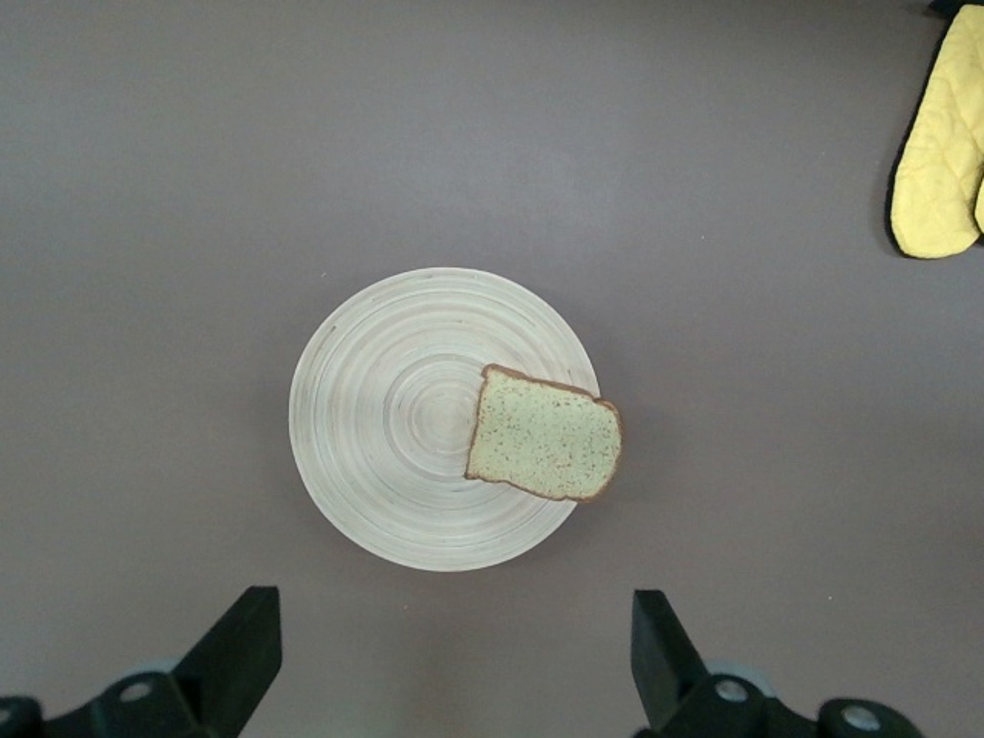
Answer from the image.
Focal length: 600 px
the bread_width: 5.5 inches.
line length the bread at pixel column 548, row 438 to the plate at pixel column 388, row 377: 6.6 inches.
